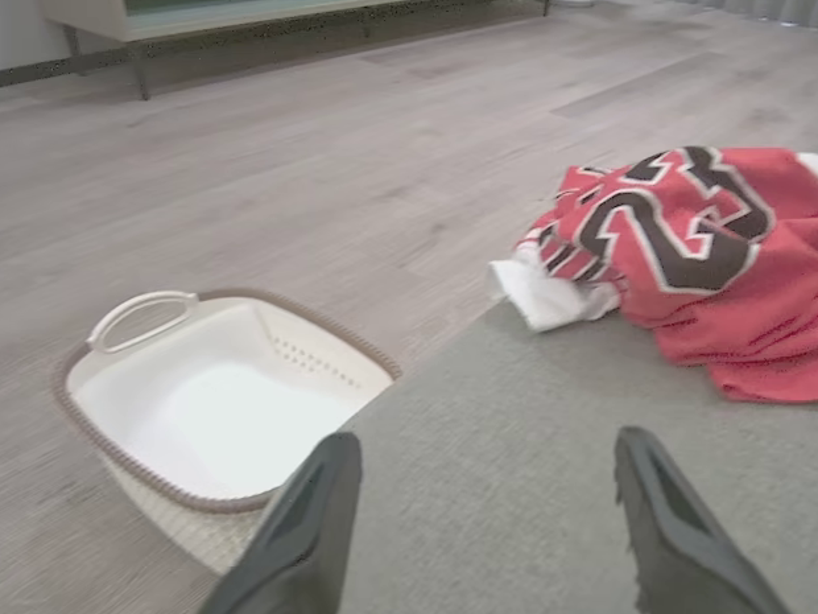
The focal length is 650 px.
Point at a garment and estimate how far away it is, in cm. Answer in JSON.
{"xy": [723, 252], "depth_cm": 26.0}
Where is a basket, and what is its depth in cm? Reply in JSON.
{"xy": [220, 400], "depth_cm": 66.3}
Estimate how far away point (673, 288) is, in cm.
26.4
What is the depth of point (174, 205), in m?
1.20
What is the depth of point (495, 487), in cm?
23.8
